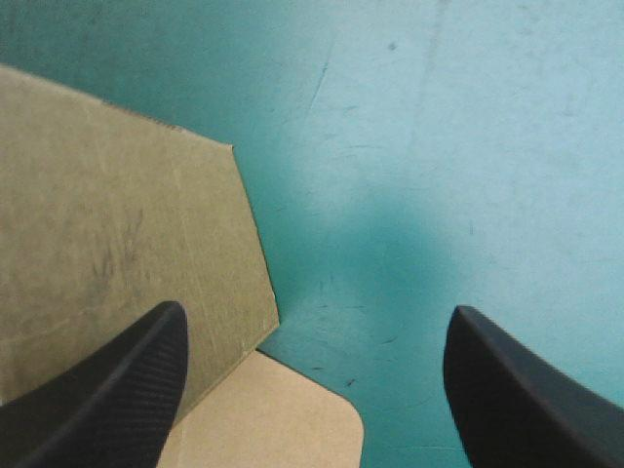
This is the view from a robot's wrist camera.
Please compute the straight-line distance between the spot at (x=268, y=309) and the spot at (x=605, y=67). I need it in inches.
8.1 in
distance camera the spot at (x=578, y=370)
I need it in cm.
23.7 cm
